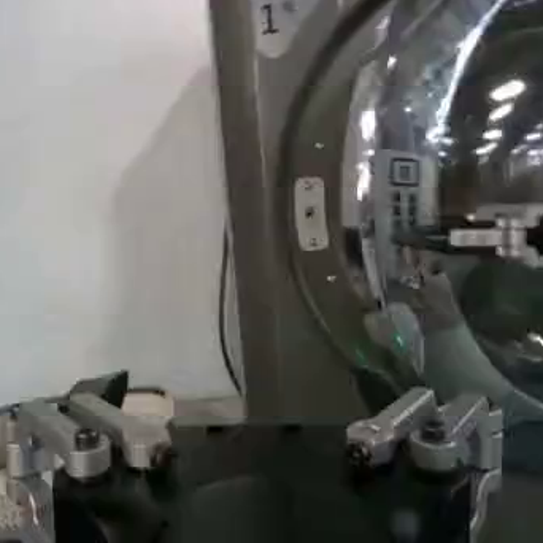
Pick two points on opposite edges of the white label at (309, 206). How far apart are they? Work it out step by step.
True size ≈ 8.4 cm
Opposite edges: (307, 177), (314, 250)
Size in pixels = √((314 - 307)² + (250 - 177)²) = 73 px
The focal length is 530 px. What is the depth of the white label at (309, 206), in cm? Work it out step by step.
Distance from the camera = focal length · true size / size in pixels = 530 · 8.4 / 73 = 61.0 cm
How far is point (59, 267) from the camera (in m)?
1.366
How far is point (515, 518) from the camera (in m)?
0.631
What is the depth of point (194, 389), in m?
1.370
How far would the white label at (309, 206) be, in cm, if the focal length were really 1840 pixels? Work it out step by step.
Distance from the camera = focal length · true size / size in pixels = 1840 · 8.4 / 73 = 211.7 cm
